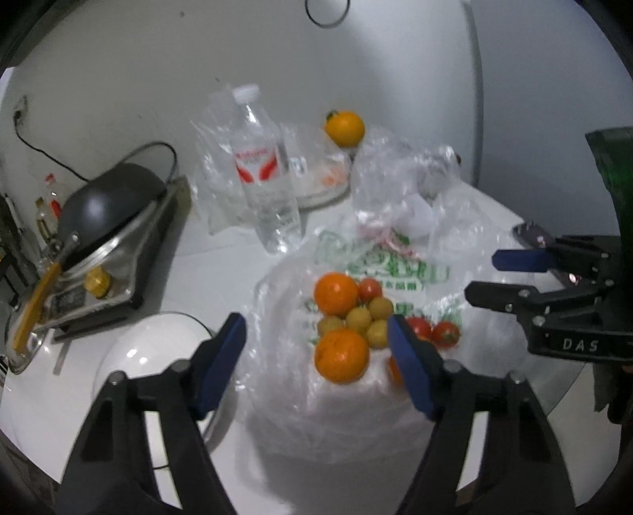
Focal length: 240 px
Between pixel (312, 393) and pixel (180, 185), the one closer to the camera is pixel (312, 393).
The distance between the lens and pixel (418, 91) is 562 millimetres.
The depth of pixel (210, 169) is 344 millimetres.
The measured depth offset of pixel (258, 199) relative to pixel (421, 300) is 52 millimetres.
